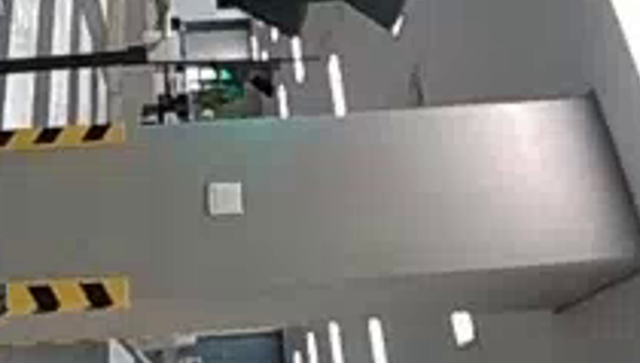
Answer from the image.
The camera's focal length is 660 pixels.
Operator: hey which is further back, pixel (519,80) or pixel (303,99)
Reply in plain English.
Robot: I'd go with pixel (303,99).
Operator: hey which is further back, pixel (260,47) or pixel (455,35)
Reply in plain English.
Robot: Pixel (260,47) lies farther out.
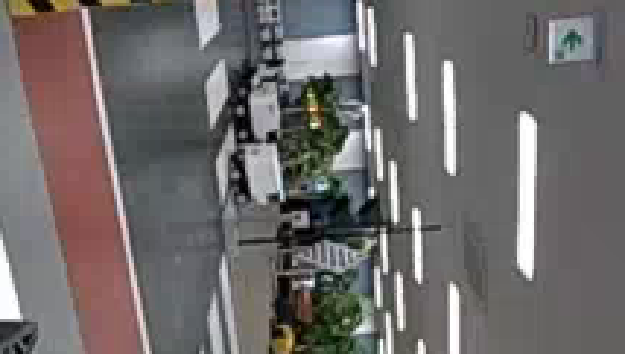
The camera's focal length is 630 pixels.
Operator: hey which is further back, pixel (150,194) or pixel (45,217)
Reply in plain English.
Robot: I'd go with pixel (150,194).
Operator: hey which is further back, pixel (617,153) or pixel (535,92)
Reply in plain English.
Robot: Pixel (535,92) lies farther out.
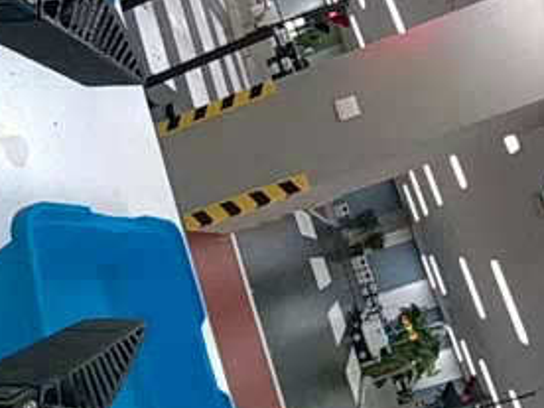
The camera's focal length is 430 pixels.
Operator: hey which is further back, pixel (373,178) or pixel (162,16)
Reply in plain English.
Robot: I'd go with pixel (162,16).
